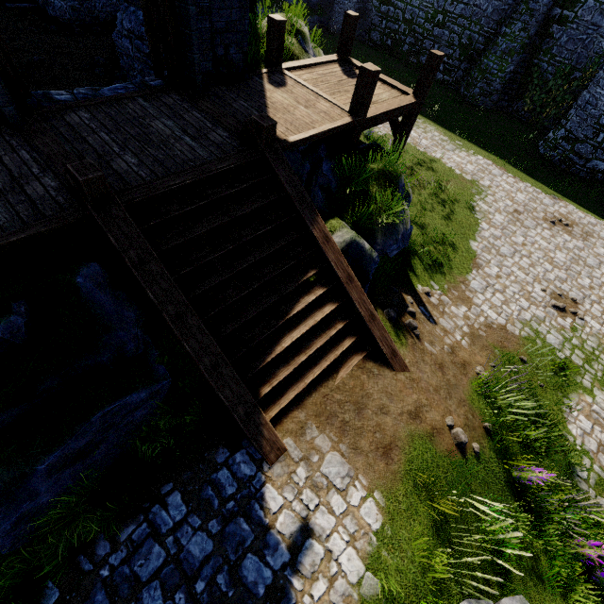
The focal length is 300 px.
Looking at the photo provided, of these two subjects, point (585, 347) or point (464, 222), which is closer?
point (585, 347)

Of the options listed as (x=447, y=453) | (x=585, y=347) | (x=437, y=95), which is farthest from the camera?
(x=437, y=95)

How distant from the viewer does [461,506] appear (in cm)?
534

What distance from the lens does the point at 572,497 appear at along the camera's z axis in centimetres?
668

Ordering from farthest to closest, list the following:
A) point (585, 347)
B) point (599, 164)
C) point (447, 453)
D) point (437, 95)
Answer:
point (437, 95)
point (599, 164)
point (585, 347)
point (447, 453)

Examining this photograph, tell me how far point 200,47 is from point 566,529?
41.9 ft

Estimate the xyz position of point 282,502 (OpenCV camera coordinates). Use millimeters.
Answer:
(-280, 2905, 4375)

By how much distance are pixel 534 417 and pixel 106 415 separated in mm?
8819

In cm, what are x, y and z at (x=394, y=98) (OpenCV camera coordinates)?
(262, -579, 860)

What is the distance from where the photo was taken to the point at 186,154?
5.28m

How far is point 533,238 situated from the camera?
41.6 ft

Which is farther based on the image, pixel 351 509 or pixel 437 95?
pixel 437 95

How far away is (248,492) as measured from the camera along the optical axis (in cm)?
437

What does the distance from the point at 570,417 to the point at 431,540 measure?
6325 mm

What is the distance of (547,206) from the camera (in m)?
14.4

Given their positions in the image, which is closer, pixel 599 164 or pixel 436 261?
pixel 436 261

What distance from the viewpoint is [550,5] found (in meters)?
17.7

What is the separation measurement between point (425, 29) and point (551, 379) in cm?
2654

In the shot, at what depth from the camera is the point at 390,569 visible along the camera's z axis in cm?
414

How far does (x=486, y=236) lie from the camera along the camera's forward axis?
12.2 meters

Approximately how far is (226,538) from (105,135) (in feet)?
21.6

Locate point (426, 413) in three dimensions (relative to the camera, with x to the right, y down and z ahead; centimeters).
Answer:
(242, 218, 588)

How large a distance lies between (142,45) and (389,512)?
37.2 ft
